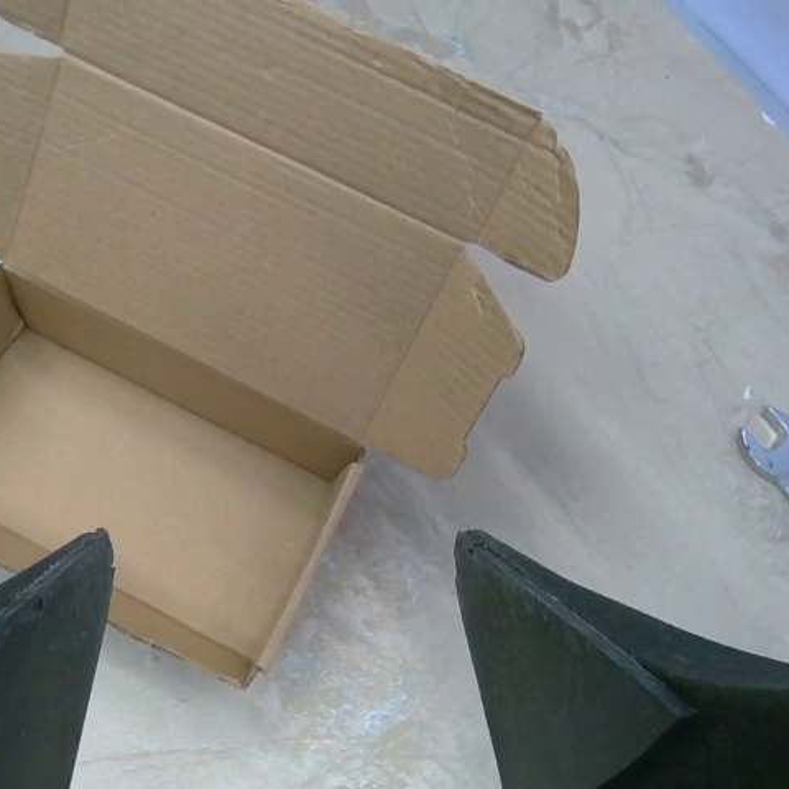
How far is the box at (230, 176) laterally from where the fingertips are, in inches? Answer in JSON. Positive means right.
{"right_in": -0.8}

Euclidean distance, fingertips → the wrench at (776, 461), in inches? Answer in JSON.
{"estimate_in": 12.6}

